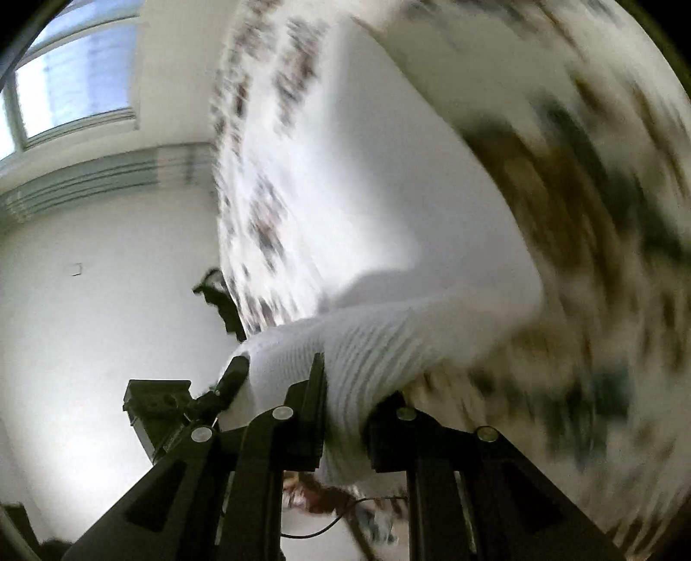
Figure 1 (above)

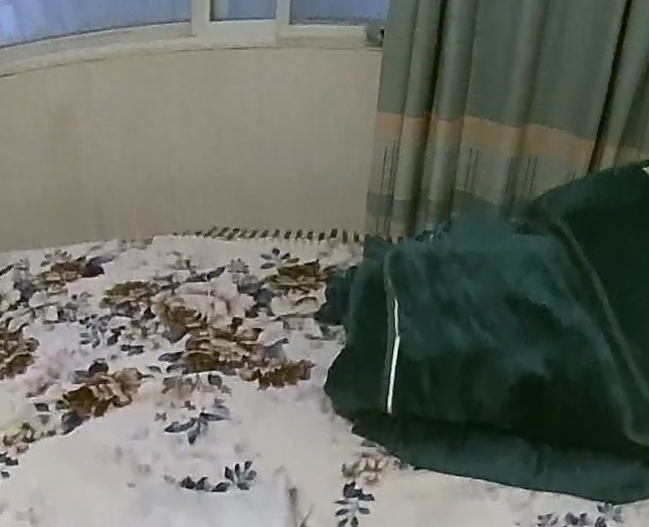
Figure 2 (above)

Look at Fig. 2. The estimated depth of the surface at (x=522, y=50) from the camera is 154.3cm.
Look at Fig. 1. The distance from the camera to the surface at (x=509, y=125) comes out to 10.9cm.
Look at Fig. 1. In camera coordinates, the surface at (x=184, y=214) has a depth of 170.2cm.
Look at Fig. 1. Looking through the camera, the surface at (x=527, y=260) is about 11.9cm away.
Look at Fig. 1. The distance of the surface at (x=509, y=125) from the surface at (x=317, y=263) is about 23.8cm.
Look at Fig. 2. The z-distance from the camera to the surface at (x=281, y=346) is 122.2cm.
